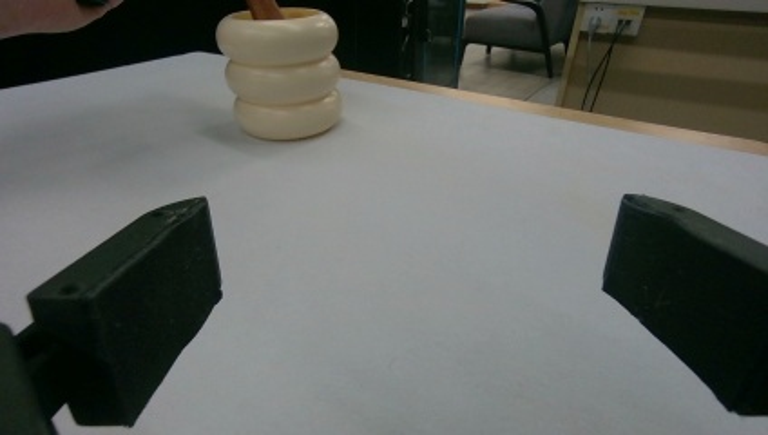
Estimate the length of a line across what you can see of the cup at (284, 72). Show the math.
True size ≈ 9.6 cm
Endpoints: (227, 76), (339, 70)
Size in the image = √((339 - 227)² + (76 - 70)²) = 112 px
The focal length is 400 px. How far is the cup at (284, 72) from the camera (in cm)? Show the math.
Depth = focal length × true size / size in the image = 400 × 9.6 / 112 = 34.3 cm
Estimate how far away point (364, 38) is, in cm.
146.7
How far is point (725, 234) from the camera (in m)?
0.069
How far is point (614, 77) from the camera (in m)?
1.327
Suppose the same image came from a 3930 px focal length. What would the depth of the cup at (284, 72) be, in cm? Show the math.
Depth = focal length × true size / size in the image = 3930 × 9.6 / 112 = 336.9 cm
